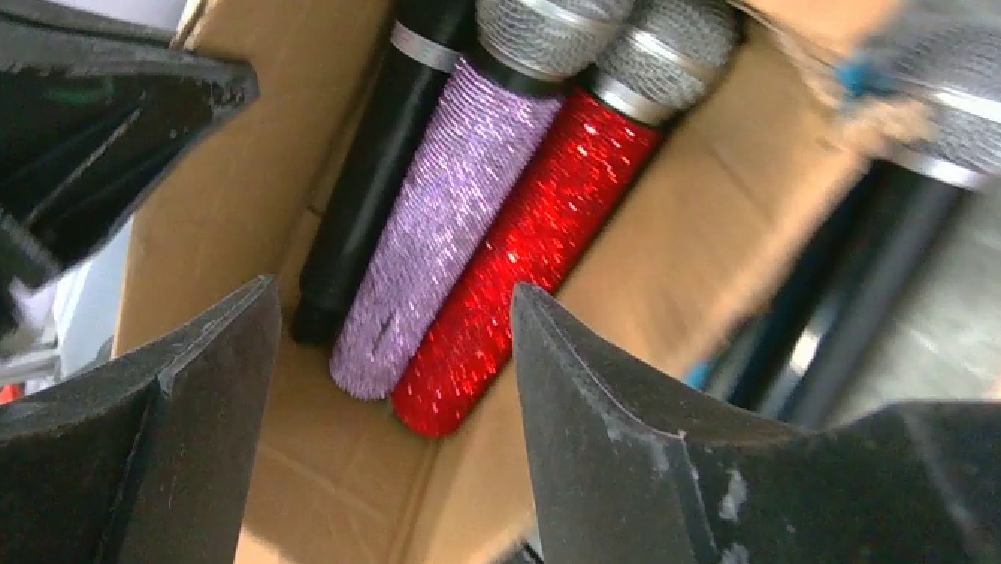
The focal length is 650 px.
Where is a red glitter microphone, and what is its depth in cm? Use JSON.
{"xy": [659, 66], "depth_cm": 21.6}
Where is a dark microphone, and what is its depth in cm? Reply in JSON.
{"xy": [931, 177], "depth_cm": 21.0}
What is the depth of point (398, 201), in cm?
27.1
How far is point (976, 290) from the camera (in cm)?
22.7
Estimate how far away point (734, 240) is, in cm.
17.7
